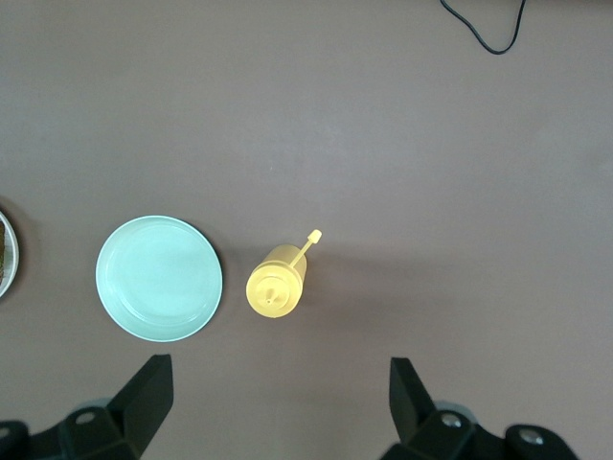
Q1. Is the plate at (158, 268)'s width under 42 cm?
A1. Yes

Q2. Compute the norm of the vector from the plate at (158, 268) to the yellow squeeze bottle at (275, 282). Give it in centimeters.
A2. 26.4 cm

